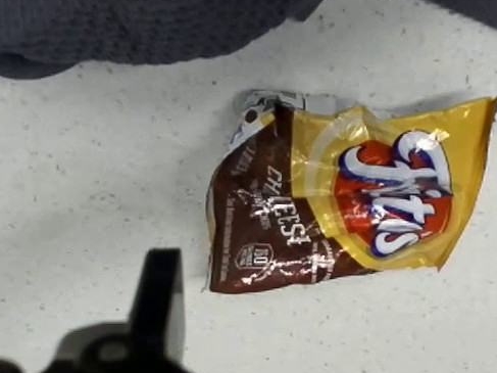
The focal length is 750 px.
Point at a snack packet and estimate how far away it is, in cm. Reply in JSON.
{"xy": [343, 185], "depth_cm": 33.0}
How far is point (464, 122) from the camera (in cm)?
31.9
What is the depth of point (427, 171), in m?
0.33
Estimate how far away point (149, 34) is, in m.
0.25
